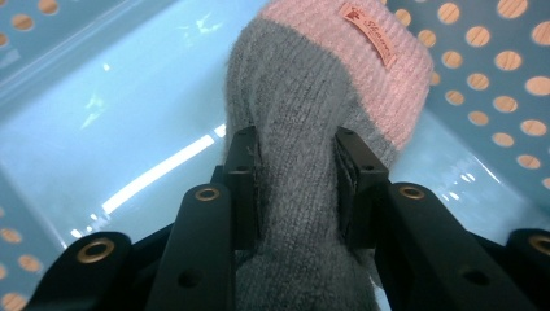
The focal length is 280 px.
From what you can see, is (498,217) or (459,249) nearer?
(459,249)

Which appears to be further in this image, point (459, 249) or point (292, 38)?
point (292, 38)

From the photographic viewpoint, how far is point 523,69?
10.9 centimetres

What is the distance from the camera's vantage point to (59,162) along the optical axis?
0.151 m

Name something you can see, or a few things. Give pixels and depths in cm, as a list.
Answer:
- grey-and-pink sock (311,130): 9.3 cm

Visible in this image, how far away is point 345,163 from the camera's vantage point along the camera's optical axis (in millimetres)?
86

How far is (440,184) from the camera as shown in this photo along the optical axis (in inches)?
6.05

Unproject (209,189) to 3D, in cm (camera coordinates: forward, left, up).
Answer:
(7.7, 1.8, -0.9)

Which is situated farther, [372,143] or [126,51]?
[126,51]

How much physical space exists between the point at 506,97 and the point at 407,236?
0.103 metres

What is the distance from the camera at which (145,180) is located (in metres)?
0.151

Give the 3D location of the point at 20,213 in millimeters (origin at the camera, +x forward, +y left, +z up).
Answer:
(141, 128, -29)

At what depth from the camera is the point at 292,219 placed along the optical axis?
8.6 centimetres

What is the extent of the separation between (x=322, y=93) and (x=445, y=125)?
0.100 metres

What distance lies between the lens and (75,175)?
0.150 m

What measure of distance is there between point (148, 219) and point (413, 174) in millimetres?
144

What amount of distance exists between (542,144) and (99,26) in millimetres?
242

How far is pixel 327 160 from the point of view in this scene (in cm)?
9.1
